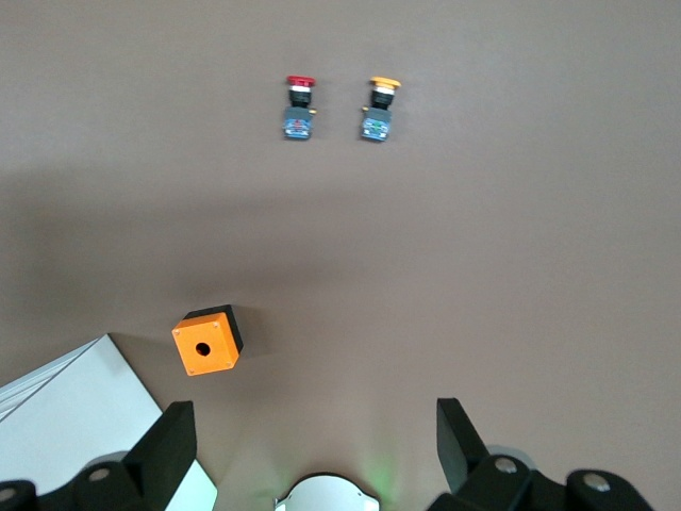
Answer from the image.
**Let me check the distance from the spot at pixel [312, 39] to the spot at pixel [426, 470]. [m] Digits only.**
0.712

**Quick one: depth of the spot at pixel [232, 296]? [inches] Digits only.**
25.1

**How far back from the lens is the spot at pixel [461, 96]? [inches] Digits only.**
21.6

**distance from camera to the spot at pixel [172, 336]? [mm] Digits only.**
658

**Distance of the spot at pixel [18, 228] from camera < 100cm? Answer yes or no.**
yes

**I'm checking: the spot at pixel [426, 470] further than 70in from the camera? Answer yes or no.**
no

